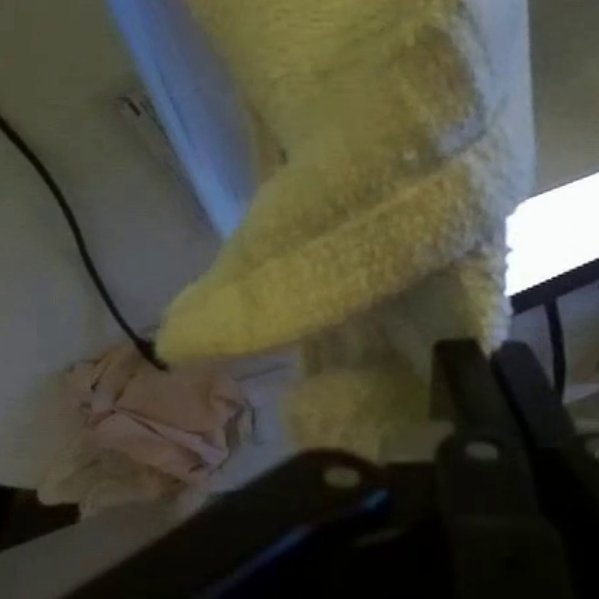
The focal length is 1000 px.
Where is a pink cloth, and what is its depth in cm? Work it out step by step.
Pixel: (163, 416)
Edges: (69, 373), (230, 439)
Size in pixels = √((230 - 69)² + (439 - 373)²) = 174 px
Real size ≈ 17.0 cm
Depth = focal length × real size / size in pixels = 1000 × 17.0 / 174 = 97.7 cm
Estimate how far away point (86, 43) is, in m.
0.70
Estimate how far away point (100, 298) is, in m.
0.91
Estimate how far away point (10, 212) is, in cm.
80.2
